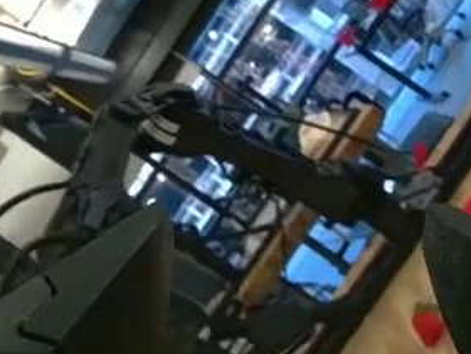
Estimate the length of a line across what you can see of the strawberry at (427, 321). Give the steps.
True span ≈ 4.4 cm
Endpoints: (421, 303), (435, 345)
Apparent span = √((435 - 421)² + (345 - 303)²) = 44 px
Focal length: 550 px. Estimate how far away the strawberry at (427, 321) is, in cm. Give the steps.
Distance from the camera = focal length · true span / apparent span = 550 · 4.4 / 44 = 55.0 cm
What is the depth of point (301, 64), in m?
4.214
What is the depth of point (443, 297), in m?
0.098
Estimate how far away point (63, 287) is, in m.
0.070
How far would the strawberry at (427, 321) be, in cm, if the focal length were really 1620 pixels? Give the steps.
Distance from the camera = focal length · true span / apparent span = 1620 · 4.4 / 44 = 162.0 cm
